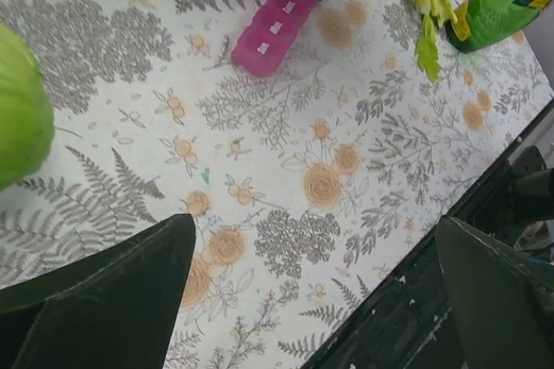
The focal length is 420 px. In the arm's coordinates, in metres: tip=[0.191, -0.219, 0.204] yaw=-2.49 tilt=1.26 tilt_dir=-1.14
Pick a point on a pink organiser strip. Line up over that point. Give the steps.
Pink organiser strip: at (265, 43)
Where the gripper would land: (168, 267)
Error right in the image ~ 0.052 m
Error up in the image ~ 0.190 m
Image right, in the arm's axes = (cos(yaw), sin(yaw)) = (cos(-2.49), sin(-2.49)) = (-0.795, -0.606)
Image up, in the arm's axes = (-sin(yaw), cos(yaw)) = (0.606, -0.795)
Move = error right * image right + error up * image up = 0.052 * (-0.795, -0.606) + 0.190 * (0.606, -0.795) = (0.074, -0.183) m
New position = tip + move = (0.191, -0.219) + (0.074, -0.183) = (0.265, -0.402) m
Length of the move = sqrt(0.074**2 + (-0.183)**2) = 0.197 m
Lined up before the move (within 0.02 m)? 0.197 >= 0.02, so no
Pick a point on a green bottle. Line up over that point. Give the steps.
Green bottle: at (510, 1)
Where the gripper would land: (168, 267)
Error right in the image ~ 0.317 m
Error up in the image ~ 0.307 m
Image right, in the arm's axes = (cos(yaw), sin(yaw)) = (cos(-2.49), sin(-2.49)) = (-0.795, -0.606)
Image up, in the arm's axes = (-sin(yaw), cos(yaw)) = (0.606, -0.795)
Move = error right * image right + error up * image up = 0.317 * (-0.795, -0.606) + 0.307 * (0.606, -0.795) = (-0.066, -0.436) m
New position = tip + move = (0.191, -0.219) + (-0.066, -0.436) = (0.125, -0.655) m
Length of the move = sqrt((-0.066)**2 + (-0.436)**2) = 0.441 m
Lined up before the move (within 0.02 m)? 0.441 >= 0.02, so no
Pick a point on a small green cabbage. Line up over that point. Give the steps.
Small green cabbage: at (21, 129)
Where the gripper would land: (168, 267)
Error right in the image ~ -0.098 m
Error up in the image ~ 0.053 m
Image right, in the arm's axes = (cos(yaw), sin(yaw)) = (cos(-2.49), sin(-2.49)) = (-0.795, -0.606)
Image up, in the arm's axes = (-sin(yaw), cos(yaw)) = (0.606, -0.795)
Move = error right * image right + error up * image up = -0.098 * (-0.795, -0.606) + 0.053 * (0.606, -0.795) = (0.110, 0.017) m
New position = tip + move = (0.191, -0.219) + (0.110, 0.017) = (0.301, -0.202) m
Length of the move = sqrt(0.110**2 + 0.017**2) = 0.111 m
Lined up before the move (within 0.02 m)? 0.111 >= 0.02, so no
